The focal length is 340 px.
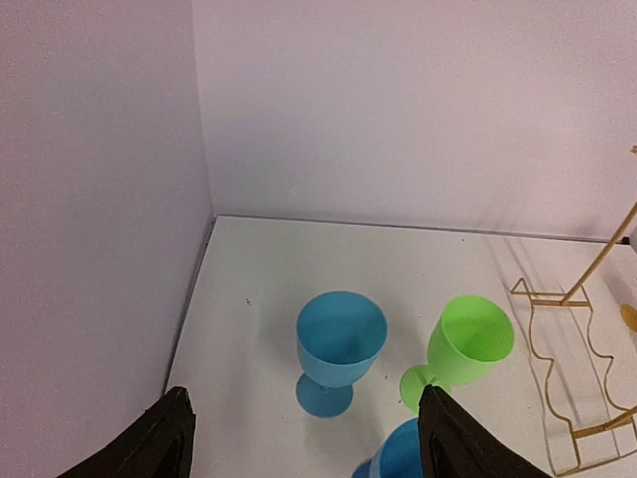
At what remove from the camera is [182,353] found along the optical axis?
43.1 cm

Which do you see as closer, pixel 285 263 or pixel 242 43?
pixel 242 43

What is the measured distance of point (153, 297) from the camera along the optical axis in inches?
14.78

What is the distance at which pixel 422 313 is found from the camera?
0.507m

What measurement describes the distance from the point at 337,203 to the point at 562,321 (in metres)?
0.493

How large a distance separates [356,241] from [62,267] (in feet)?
1.629

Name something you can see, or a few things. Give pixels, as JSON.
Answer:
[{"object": "blue glass", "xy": [340, 344]}]

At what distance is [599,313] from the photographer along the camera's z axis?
0.502 metres

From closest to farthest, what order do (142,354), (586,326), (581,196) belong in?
(142,354)
(586,326)
(581,196)

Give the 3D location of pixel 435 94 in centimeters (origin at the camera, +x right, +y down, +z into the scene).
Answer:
(20.5, -22.6, 49.4)

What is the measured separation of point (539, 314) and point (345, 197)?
16.90 inches

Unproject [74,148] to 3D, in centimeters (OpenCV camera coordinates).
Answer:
(-17.8, -6.4, 20.9)

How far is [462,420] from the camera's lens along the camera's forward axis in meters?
0.070

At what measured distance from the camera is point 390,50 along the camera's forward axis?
0.451 m

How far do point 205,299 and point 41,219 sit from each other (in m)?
0.345

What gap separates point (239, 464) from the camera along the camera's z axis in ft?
1.077

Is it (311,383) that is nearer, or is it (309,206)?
(311,383)

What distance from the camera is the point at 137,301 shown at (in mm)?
330
